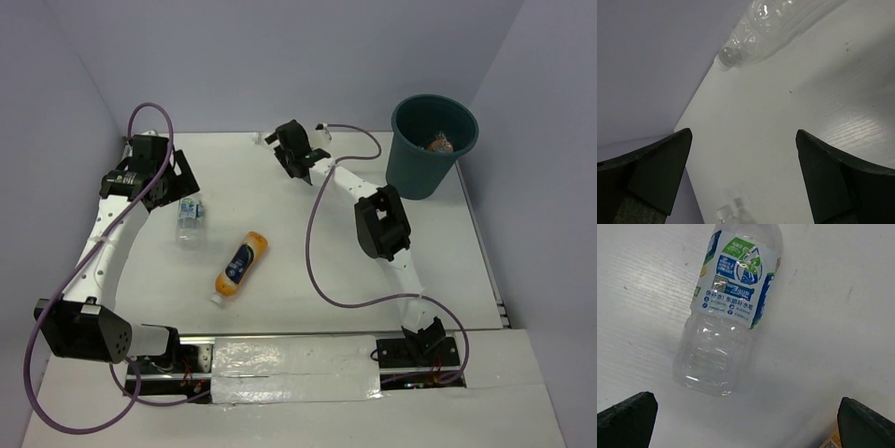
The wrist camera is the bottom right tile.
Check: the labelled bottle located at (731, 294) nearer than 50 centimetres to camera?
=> Yes.
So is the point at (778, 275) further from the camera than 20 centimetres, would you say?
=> Yes.
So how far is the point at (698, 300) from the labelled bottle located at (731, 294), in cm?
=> 2.9
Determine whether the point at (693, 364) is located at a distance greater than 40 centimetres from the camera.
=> No.
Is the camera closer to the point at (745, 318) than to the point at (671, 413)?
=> Yes.
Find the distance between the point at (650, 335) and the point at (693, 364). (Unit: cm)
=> 7.8
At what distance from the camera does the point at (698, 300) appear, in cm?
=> 29.4
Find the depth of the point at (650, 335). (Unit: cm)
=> 34.9
